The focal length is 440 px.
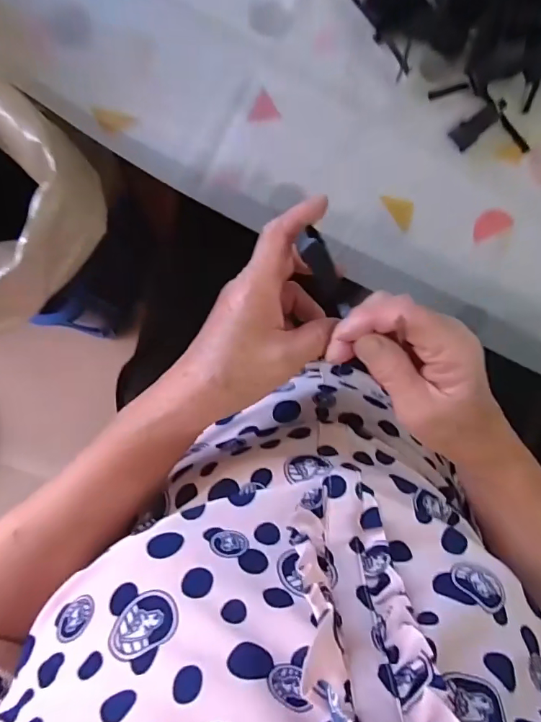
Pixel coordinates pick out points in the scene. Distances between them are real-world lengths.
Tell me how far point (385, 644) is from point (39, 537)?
0.205 m

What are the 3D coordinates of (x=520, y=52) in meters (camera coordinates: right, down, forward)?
(0.180, -0.222, 0.311)

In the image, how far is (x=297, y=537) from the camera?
0.243 meters

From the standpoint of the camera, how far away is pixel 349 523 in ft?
0.845

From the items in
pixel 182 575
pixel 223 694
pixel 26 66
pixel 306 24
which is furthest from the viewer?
pixel 306 24

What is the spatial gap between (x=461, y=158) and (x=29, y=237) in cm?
33.3

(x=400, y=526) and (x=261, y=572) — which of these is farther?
(x=400, y=526)

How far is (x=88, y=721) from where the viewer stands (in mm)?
179

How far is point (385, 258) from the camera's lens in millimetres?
362

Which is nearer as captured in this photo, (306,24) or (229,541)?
(229,541)

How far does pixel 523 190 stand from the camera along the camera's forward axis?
0.358 metres

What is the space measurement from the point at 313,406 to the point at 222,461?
0.267 feet

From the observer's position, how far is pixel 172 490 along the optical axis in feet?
0.989

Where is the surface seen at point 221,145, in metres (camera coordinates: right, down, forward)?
(-0.038, -0.167, 0.339)

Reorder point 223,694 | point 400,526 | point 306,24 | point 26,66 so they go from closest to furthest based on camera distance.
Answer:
1. point 223,694
2. point 400,526
3. point 26,66
4. point 306,24

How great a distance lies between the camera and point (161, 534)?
0.247m

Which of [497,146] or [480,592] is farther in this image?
[497,146]

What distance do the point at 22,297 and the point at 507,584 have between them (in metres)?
0.369

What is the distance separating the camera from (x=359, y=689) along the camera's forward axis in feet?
0.574

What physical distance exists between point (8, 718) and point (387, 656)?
0.168 metres

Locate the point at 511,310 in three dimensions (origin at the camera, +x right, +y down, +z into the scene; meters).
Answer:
(0.205, -0.043, 0.372)

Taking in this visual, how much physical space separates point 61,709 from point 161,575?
0.062 m

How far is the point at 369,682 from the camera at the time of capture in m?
0.179
